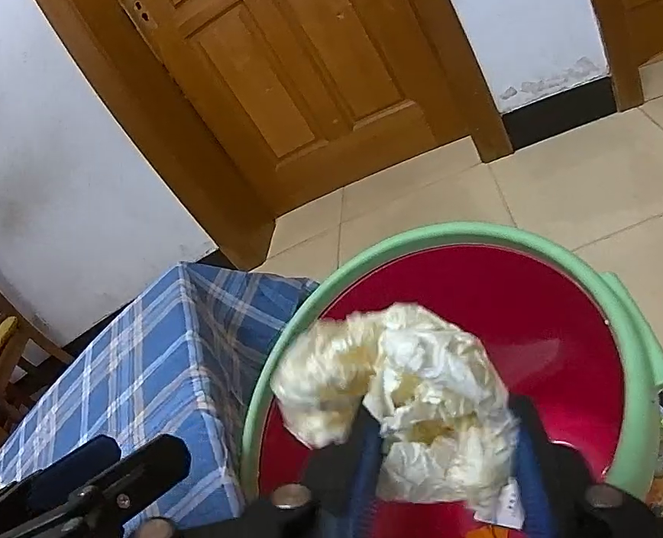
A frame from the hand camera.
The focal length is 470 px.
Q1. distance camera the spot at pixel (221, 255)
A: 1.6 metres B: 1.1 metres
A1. A

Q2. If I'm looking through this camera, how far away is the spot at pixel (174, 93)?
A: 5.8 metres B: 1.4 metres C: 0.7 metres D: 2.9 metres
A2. B

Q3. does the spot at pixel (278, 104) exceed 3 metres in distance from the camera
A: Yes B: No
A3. B

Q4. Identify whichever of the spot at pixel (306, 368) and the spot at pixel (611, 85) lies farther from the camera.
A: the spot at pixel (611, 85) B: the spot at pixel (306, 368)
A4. A

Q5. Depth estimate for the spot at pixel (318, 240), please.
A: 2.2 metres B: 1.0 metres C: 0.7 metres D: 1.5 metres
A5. D

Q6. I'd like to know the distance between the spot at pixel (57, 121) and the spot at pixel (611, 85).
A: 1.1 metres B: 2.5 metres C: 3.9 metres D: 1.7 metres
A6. D

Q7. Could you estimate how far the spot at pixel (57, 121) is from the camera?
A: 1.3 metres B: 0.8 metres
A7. A

